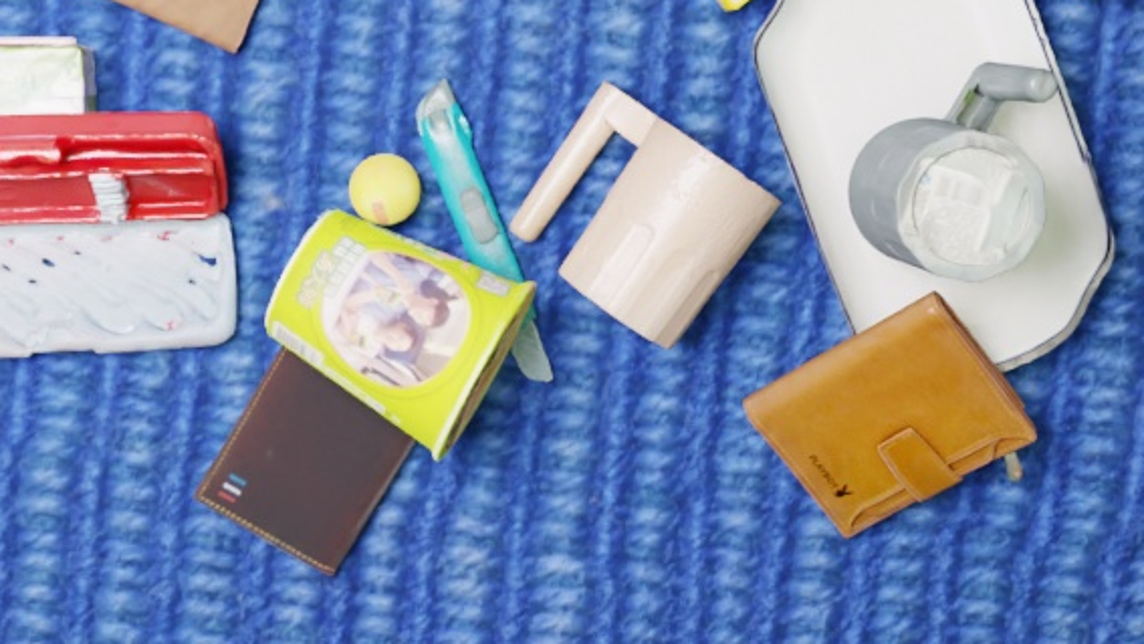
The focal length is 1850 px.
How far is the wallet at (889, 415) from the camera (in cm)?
105.5
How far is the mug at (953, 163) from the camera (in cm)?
98.8
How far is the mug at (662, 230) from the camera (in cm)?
104.0
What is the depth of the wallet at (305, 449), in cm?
107.3
